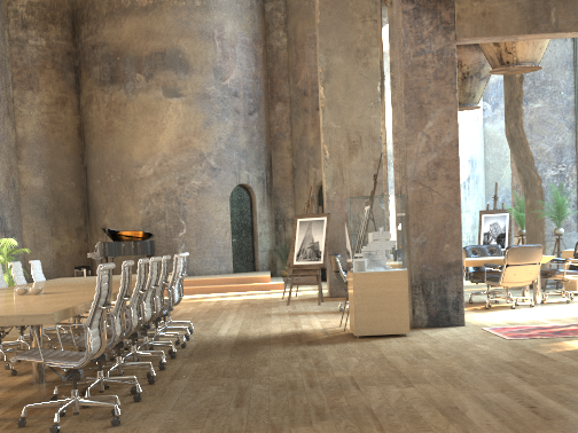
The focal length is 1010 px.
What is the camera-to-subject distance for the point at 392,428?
18.8 feet

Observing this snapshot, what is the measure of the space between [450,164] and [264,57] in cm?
1580

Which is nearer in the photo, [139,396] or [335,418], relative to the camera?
[335,418]

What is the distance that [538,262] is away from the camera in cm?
1427

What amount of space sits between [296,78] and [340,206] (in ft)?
28.7

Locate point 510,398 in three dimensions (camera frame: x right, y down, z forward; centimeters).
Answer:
(146, 120, 666)

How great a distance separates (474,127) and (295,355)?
17903 mm

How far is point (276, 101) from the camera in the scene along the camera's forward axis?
89.9 feet

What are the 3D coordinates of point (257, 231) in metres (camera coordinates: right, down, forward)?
(-0.83, 0.42, 26.36)

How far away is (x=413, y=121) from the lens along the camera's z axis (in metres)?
12.0

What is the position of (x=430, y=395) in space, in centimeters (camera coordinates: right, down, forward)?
(97, 123, 688)

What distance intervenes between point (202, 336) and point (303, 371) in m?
3.90

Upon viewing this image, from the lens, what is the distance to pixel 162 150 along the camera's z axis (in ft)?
83.1

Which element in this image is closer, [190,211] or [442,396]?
[442,396]

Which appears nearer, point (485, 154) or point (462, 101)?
point (462, 101)

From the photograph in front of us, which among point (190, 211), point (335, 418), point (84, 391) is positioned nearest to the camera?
point (335, 418)

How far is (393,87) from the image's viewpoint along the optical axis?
2008 centimetres

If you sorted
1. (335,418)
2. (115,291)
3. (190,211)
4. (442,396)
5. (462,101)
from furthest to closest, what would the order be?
(190,211) > (462,101) > (115,291) > (442,396) > (335,418)

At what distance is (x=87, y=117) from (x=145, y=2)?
3.37 metres

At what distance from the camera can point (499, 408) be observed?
20.6 feet

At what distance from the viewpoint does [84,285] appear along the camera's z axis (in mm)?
9918

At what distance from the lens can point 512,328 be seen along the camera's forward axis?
1133 cm

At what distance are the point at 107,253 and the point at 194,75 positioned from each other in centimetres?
515
